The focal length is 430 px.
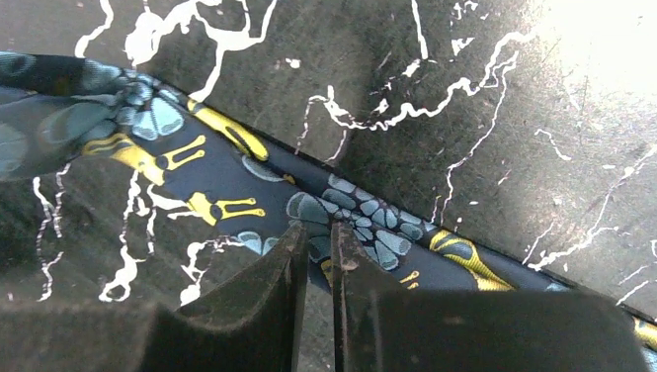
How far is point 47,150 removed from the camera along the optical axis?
0.129 m

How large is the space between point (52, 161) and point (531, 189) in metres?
0.149

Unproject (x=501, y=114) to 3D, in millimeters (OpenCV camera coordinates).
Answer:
(52, -21, 126)

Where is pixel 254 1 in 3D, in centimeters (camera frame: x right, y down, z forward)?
(-2.4, -5.9, 13.6)

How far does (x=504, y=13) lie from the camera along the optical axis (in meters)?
0.116

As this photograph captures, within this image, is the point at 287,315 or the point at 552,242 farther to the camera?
the point at 552,242

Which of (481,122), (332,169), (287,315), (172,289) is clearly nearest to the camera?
(287,315)

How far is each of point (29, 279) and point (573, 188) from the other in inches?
10.15

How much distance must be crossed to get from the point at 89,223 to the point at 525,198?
18.4 centimetres

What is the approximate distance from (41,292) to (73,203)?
0.223 ft

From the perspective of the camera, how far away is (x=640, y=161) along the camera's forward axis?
119 millimetres

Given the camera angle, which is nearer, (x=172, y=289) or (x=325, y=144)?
(x=325, y=144)

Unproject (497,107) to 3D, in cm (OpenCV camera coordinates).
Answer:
(5.0, -2.3, 12.6)

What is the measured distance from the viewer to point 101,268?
20.7 centimetres

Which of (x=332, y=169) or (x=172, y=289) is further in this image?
(x=172, y=289)

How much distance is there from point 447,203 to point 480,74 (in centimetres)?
4.3

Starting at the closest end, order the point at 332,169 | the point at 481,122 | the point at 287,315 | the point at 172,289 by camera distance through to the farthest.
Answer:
1. the point at 287,315
2. the point at 481,122
3. the point at 332,169
4. the point at 172,289

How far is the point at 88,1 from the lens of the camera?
15.5 centimetres

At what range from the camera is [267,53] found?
14.1cm

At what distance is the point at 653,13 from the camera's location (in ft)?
0.346

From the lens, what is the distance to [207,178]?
0.518ft

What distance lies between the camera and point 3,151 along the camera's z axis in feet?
0.393
